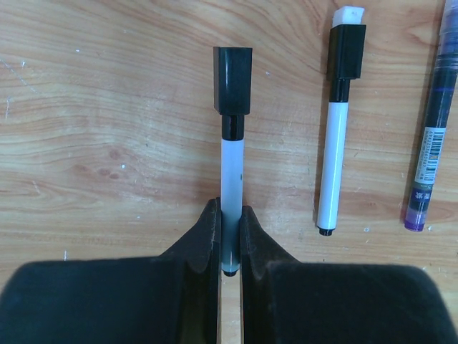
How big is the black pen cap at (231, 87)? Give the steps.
Physical size ≈ 2.2 cm
Endpoints: (231, 115), (232, 47)
Apparent size = √((232 − 231)² + (115 − 47)²) = 68 px
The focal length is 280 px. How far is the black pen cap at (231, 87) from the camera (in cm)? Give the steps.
Depth = focal length × physical size ÷ apparent size = 280 × 2.2 ÷ 68 = 9.1 cm
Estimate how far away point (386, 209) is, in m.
0.16
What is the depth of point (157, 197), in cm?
14.8
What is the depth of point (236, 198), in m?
0.12
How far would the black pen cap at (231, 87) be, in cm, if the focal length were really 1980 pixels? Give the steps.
Depth = focal length × physical size ÷ apparent size = 1980 × 2.2 ÷ 68 = 64.1 cm
